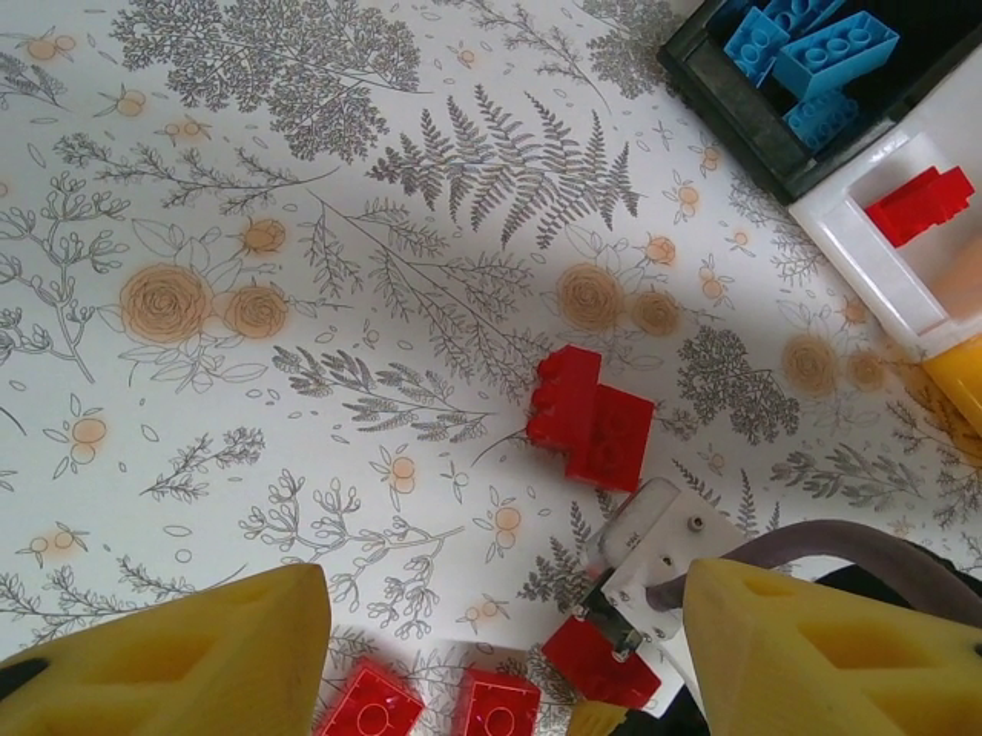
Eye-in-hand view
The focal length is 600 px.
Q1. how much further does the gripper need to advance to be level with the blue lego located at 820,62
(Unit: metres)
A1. 0.339 meters.

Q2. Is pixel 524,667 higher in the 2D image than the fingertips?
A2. No.

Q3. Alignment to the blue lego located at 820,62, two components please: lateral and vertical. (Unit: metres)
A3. Right 0.195 meters, up 0.083 meters.

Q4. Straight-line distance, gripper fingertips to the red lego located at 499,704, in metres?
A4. 0.200 meters.

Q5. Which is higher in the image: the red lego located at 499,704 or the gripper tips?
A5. The gripper tips.

